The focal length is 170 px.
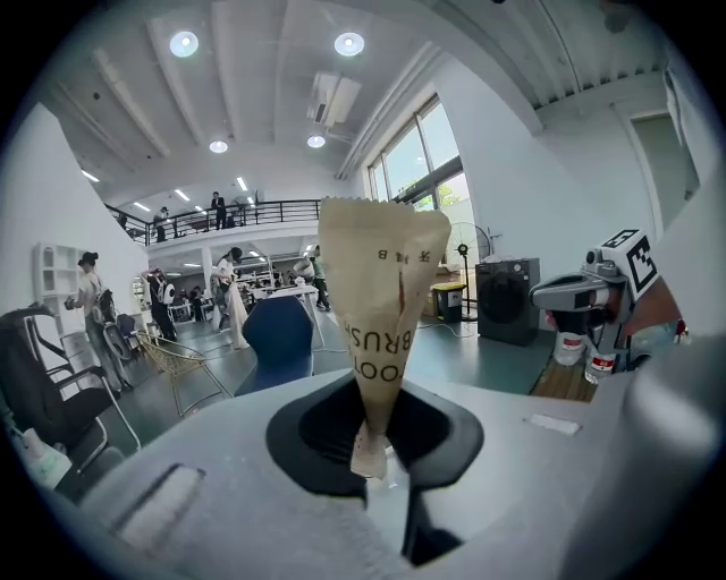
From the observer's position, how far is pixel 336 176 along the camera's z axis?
5.841 meters

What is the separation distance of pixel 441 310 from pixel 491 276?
1.055 m

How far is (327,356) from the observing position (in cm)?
186.3

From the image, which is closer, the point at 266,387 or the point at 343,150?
the point at 266,387

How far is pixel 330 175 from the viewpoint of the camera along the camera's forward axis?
18.860 ft

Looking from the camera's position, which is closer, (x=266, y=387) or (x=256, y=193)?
(x=266, y=387)

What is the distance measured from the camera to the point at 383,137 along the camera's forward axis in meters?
3.780

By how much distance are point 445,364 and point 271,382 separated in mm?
1414

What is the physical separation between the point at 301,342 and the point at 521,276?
192.4 centimetres

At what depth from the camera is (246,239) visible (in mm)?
4706

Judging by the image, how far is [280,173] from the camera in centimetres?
507.5

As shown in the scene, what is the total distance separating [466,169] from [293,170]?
5.679 m

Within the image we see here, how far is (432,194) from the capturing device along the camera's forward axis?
10.767 ft

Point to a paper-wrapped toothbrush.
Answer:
[381, 306]

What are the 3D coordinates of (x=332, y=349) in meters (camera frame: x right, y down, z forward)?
(-0.408, 0.811, 2.025)

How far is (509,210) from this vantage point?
5.786ft

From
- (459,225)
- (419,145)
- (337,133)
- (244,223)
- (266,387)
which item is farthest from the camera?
(244,223)

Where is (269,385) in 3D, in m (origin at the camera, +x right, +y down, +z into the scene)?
(-0.479, 0.505, 0.710)
